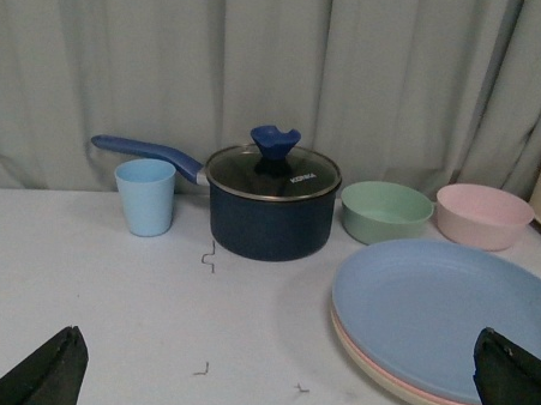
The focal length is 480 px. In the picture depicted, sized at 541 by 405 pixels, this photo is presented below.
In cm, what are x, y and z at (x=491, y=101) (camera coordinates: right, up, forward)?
(29.4, 13.5, 67.6)

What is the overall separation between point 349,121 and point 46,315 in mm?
446

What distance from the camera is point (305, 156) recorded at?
62.0cm

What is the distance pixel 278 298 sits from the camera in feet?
1.70

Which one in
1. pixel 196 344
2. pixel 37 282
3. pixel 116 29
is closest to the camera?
pixel 196 344

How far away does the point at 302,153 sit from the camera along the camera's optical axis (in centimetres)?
62.8

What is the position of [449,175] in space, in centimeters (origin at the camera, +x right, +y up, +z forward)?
(25.5, 3.8, 71.6)

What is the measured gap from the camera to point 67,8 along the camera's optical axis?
56.3 centimetres

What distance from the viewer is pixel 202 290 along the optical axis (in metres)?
0.52

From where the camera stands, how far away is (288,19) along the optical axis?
1.930ft

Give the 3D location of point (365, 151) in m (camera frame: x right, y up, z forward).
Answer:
(0.131, 0.070, 0.688)

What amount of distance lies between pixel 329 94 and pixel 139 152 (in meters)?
0.26

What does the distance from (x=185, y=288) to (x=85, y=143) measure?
28.0cm

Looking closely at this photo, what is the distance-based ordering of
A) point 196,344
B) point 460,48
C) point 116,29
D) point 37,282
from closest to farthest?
1. point 196,344
2. point 37,282
3. point 116,29
4. point 460,48

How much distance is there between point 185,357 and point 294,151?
12.24 inches

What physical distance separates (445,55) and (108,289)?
1.652 feet

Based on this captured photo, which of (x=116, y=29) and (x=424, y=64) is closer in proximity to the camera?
(x=116, y=29)

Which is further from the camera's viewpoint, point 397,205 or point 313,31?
point 397,205

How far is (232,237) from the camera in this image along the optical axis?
58.0cm

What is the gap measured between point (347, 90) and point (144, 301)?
367mm

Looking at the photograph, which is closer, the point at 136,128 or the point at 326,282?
the point at 326,282

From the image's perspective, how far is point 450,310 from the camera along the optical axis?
0.51 metres

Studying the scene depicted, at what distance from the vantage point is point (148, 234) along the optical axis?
61.1 cm
